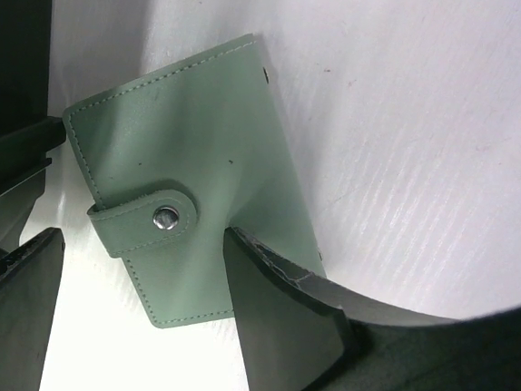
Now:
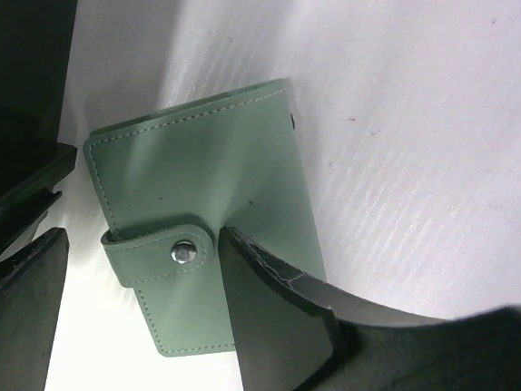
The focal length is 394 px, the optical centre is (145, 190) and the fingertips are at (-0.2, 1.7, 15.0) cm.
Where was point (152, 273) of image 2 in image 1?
[137, 241]
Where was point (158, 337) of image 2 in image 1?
[150, 308]
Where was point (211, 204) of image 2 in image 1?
[191, 169]
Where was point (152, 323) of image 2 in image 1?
[142, 293]
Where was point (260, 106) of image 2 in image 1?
[230, 60]
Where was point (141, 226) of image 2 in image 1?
[123, 194]
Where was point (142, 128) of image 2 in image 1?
[117, 92]
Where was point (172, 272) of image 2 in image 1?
[157, 239]
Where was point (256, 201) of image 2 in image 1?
[236, 161]
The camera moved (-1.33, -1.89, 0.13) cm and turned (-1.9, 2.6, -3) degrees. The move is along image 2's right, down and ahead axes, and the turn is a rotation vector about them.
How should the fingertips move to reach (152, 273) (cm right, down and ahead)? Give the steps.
Same point in image 1: (137, 241)
Lens distortion: small
Corrected for the turn = (137, 241) rotated by (1.9, -2.6, 3) degrees = (117, 227)
Parallax in y = 227 - 273 = -46 px
Pixels from centre = 227 - 190 = 37 px
Depth = (focal length * move down - pixels from centre * move ahead) / parallax = (394 * (-1.89) - 37 * 0.13) / (-46) = (-744.66 - 4.81) / (-46) = -749.47 / (-46) = 16.3 cm
Right of the camera = (x - centre x) * depth / focal length = (152 - 145) * 16.3 / 394 = 0.3 cm
Down from the camera = (y - centre y) * depth / focal length = (273 - 190) * 16.3 / 394 = 3.4 cm
Offset = (right, down, depth) - fingertips = (0.3, 3.4, 16.3) - (-0.2, 1.7, 15.0) = (0.5, 1.7, 1.3) cm
Would the fingertips close on that exact spot? no
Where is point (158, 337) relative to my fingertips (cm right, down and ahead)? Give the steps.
Same point in image 1: (150, 308)
Lens distortion: small
Corrected for the turn = (150, 308) rotated by (1.9, -2.6, 3) degrees = (126, 294)
Parallax in y = 294 - 337 = -43 px
Pixels from centre = 294 - 190 = 104 px
Depth = (focal length * move down - pixels from centre * move ahead) / parallax = (394 * (-1.89) - 104 * 0.13) / (-43) = (-744.66 - 13.52) / (-43) = -758.18 / (-43) = 17.6 cm
Right of the camera = (x - centre x) * depth / focal length = (158 - 145) * 17.6 / 394 = 0.6 cm
Down from the camera = (y - centre y) * depth / focal length = (337 - 190) * 17.6 / 394 = 6.6 cm
Offset = (right, down, depth) - fingertips = (0.6, 6.6, 17.6) - (-0.2, 1.7, 15.0) = (0.8, 4.9, 2.6) cm
Would the fingertips close on that exact spot? no
